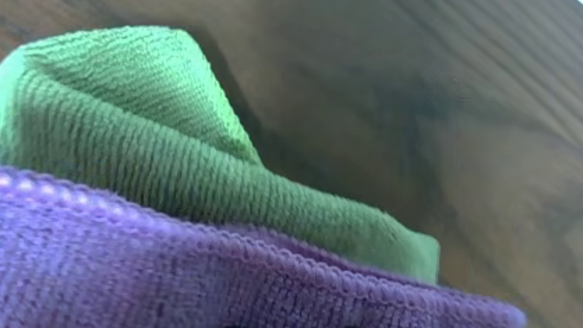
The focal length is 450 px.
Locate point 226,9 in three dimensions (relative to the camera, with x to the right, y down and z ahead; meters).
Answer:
(-0.022, -0.052, 0.157)

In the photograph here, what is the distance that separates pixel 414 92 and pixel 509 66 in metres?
0.051

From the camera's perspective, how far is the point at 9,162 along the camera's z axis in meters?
0.098

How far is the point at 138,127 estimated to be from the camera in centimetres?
11.1

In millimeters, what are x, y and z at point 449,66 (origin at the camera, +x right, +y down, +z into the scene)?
(64, -39, 185)

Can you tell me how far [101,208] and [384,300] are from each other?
0.206ft

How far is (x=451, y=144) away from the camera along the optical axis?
0.180 meters

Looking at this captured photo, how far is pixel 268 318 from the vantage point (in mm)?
95

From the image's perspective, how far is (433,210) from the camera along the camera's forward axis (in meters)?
0.173

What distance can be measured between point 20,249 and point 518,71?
195 millimetres

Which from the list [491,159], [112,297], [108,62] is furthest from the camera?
[491,159]

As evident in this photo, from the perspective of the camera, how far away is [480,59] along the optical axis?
190mm

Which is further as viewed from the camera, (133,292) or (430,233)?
(430,233)

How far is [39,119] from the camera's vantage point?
0.336 ft

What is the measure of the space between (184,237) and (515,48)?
0.171 metres

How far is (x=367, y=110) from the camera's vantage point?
16.9 cm

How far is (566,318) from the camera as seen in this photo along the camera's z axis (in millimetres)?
189

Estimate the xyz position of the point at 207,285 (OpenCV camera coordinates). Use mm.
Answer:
(-18, 26, 94)

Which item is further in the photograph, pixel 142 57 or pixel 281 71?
pixel 281 71

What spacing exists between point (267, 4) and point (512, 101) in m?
0.111

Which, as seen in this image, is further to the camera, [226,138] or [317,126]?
[317,126]

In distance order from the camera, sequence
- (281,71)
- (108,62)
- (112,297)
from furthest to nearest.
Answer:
(281,71), (108,62), (112,297)

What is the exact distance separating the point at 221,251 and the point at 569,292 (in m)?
0.169
